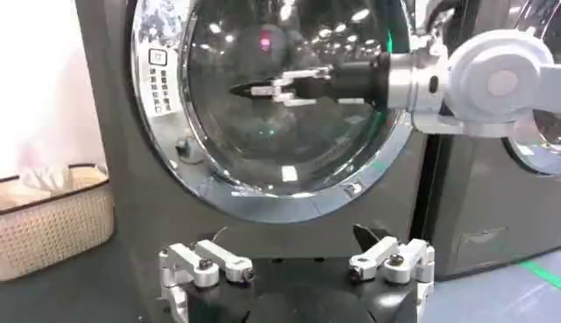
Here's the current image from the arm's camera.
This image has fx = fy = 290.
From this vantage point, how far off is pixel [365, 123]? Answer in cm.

around 58.2cm

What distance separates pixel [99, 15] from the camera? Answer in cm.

around 42.5cm

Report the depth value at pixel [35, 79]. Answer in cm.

around 114.2cm

